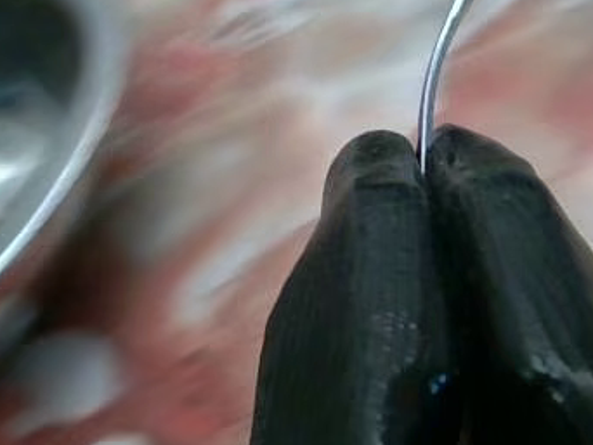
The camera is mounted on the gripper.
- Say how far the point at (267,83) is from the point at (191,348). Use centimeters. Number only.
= 8.4
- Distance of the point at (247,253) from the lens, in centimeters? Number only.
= 14.9
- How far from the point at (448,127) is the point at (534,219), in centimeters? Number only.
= 5.8
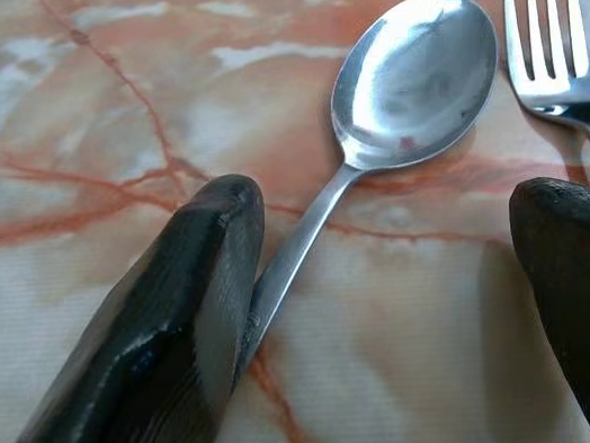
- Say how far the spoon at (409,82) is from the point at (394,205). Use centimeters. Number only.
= 3.7
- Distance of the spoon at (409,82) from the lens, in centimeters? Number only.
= 12.1
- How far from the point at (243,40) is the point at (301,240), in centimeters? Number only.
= 8.0
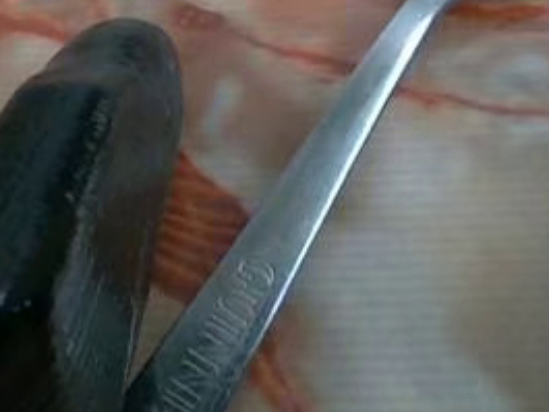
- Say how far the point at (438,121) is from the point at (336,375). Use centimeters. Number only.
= 3.2
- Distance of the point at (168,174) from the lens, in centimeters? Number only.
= 9.6
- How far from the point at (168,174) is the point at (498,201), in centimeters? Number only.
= 3.8
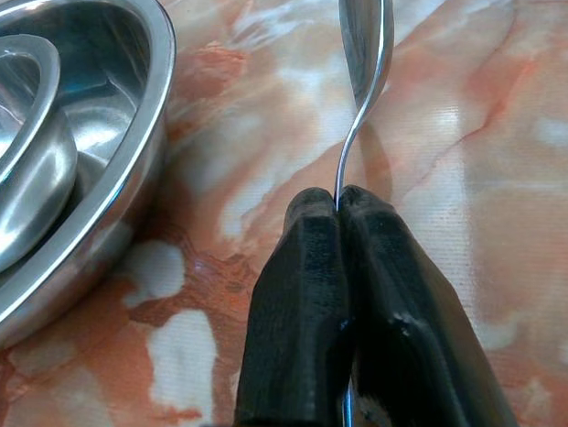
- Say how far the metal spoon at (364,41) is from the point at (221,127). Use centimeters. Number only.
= 6.1
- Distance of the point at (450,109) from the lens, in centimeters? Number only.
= 11.8
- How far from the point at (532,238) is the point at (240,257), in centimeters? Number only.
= 7.8
